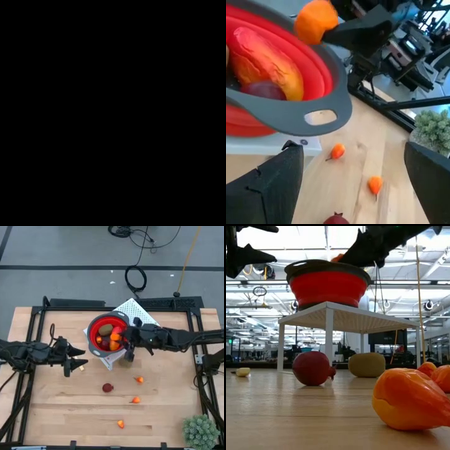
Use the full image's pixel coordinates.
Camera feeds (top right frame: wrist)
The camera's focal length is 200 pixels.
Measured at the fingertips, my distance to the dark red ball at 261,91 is 4.5 inches.
